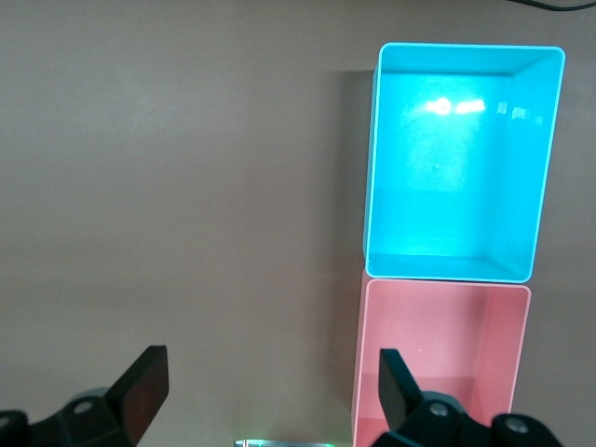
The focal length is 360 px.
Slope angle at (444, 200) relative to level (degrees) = 1 degree
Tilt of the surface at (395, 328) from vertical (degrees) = 90 degrees
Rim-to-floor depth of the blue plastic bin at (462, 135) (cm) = 9.5 centimeters
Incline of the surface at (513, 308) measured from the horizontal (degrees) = 85 degrees
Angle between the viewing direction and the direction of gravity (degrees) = 10 degrees
